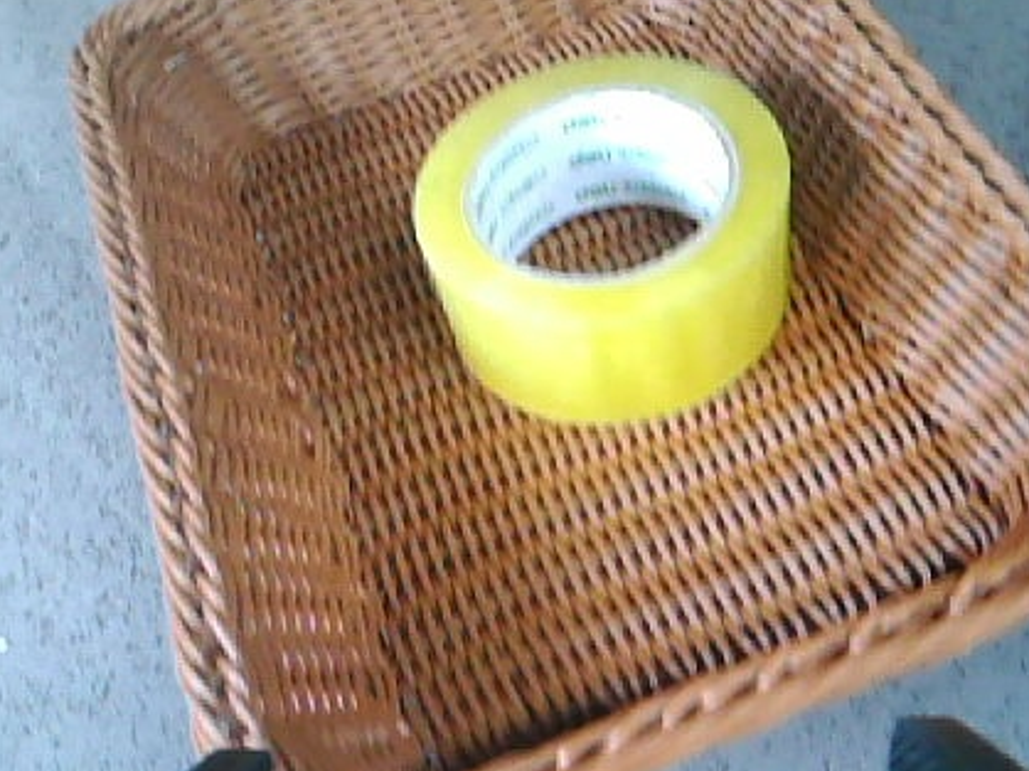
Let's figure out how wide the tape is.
~4.1 in
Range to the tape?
~15.1 in
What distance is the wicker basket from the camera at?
~13.2 in
